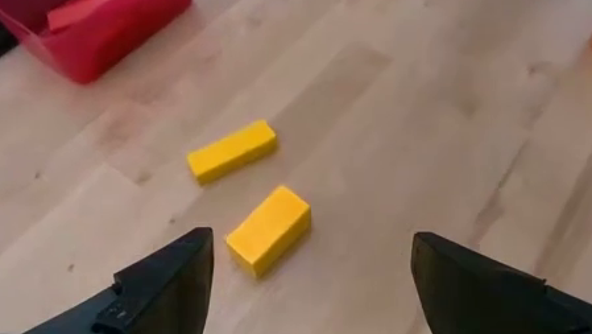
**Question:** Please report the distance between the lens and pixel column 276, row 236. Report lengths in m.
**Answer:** 0.295 m

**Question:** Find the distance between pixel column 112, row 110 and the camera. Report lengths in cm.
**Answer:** 40.3 cm

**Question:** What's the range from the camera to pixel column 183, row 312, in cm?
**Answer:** 8.0 cm

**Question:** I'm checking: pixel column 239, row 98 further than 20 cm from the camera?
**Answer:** yes

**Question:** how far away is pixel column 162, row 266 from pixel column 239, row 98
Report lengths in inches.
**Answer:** 13.2 in

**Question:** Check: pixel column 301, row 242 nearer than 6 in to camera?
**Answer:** no

